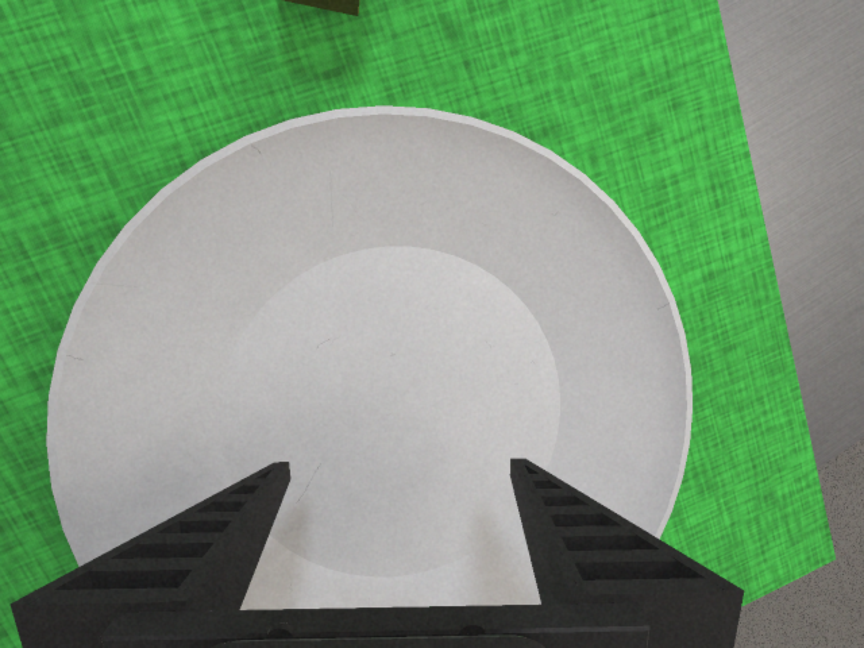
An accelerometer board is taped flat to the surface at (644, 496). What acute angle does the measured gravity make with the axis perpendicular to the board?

36°.

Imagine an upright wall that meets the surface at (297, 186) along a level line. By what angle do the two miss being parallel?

59°.

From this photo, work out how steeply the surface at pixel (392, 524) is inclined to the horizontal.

0°.

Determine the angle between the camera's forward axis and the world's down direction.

12°.

